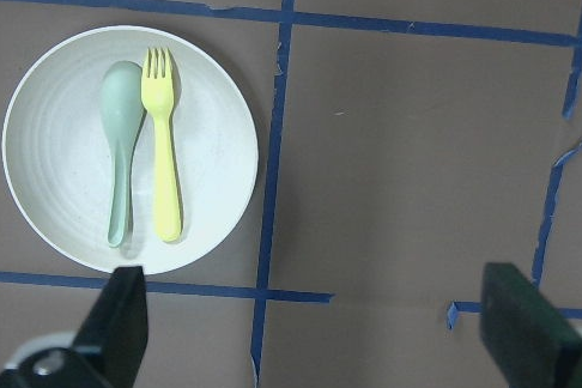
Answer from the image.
The separation between the fingertips and the plate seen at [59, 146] measures 13.5 inches.
